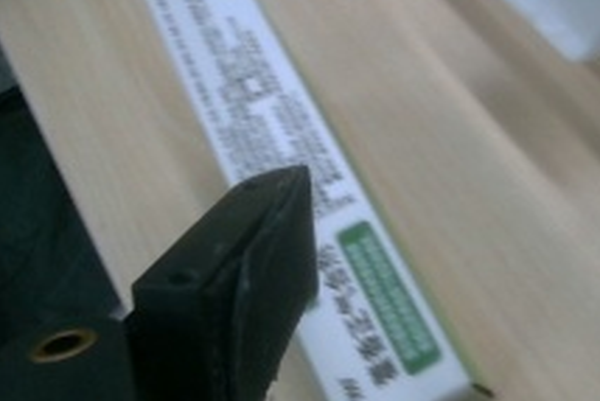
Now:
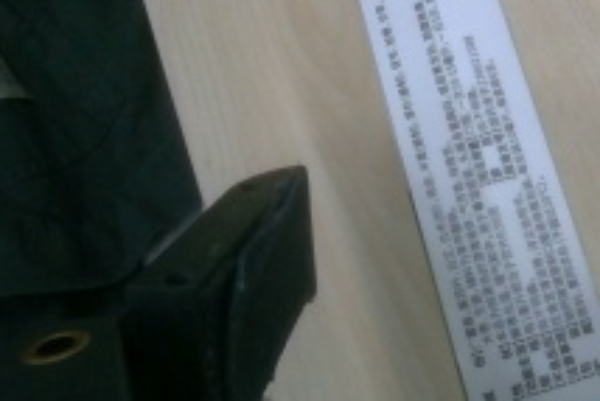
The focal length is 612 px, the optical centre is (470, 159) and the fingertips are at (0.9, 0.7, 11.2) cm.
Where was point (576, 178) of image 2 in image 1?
[414, 165]
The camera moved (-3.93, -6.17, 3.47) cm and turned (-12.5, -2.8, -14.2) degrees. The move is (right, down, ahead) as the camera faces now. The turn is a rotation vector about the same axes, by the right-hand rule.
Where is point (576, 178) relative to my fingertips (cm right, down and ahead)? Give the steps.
Same point in image 1: (414, 165)
Lens distortion: small
With the camera's turn undone = (414, 165) rotated by (12.5, 2.8, 14.2) degrees = (460, 21)
Disparity in y = 21 - 178 = -157 px
Pixels from centre = 21 - 159 = -138 px
Depth = (focal length * move down - pixels from centre * move ahead) / disparity = (612 * (-6.17) - (-138) * 3.47) / (-157) = (-3776.04 - (-478.86)) / (-157) = -3297.18 / (-157) = 21.0 cm
Right of the camera = (x - centre x) * depth / focal length = (576 - 470) * 21.0 / 612 = 3.6 cm
Down from the camera = (y - centre y) * depth / focal length = (178 - 159) * 21.0 / 612 = 0.7 cm
From the fingertips = (right, down, depth) - fingertips = (3.6, 0.7, 21.0) - (0.9, 0.7, 11.2) = (2.7, 0.0, 9.8) cm
If I closed now, would that point be between the fingertips? no
